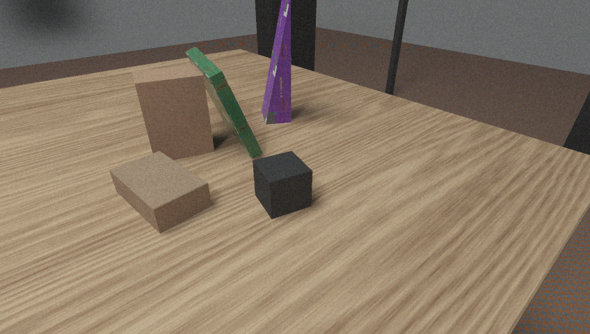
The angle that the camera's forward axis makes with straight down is 58°.
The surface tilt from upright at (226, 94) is 0°.
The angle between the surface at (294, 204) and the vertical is 0°.
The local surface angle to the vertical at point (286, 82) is 0°.
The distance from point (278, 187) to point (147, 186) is 140 millimeters.
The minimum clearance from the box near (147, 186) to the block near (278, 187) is 51 millimeters.
